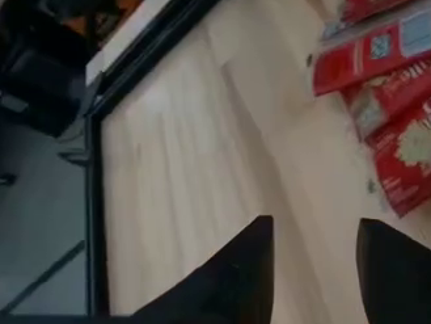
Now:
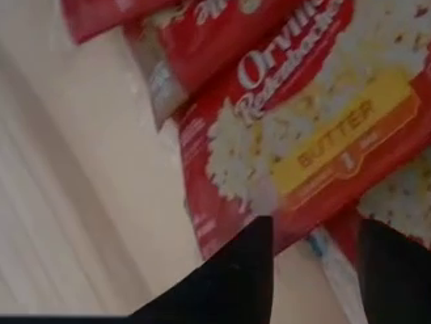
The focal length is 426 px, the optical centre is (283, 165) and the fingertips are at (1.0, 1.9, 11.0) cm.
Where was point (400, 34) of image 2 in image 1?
out of view
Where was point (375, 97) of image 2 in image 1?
out of view
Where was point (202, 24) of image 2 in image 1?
[404, 81]
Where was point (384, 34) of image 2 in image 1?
out of view
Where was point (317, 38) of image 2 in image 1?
out of view
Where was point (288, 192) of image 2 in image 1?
out of view
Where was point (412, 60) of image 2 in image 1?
out of view
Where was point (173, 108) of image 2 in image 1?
[373, 129]
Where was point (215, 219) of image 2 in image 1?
[400, 178]
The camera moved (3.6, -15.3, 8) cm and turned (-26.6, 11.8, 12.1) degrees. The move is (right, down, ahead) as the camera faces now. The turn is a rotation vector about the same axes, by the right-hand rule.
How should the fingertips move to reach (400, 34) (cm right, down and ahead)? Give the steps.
Same point in image 1: out of view, so can't triangulate
Estimated depth: about 14.7 cm
Right of the camera = (x - centre x) * depth / focal length = (400 - 283) * 14.7 / 426 = 4.0 cm
Down from the camera = (y - centre y) * depth / focal length = (34 - 165) * 14.7 / 426 = -4.5 cm
Offset = (right, down, depth) - fingertips = (4.0, -4.5, 14.7) - (1.0, 1.9, 11.0) = (3.0, -6.4, 3.7) cm
Between the fingers? no
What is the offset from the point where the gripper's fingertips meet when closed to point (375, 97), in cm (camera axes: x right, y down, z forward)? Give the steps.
Same point in image 1: out of view, so can't triangulate
Estimated depth: about 15.0 cm
Right of the camera = (x - centre x) * depth / focal length = (375 - 283) * 15.0 / 426 = 3.2 cm
Down from the camera = (y - centre y) * depth / focal length = (97 - 165) * 15.0 / 426 = -2.4 cm
Offset = (right, down, depth) - fingertips = (3.2, -2.4, 15.0) - (1.0, 1.9, 11.0) = (2.2, -4.3, 4.0) cm
Between the fingers? no
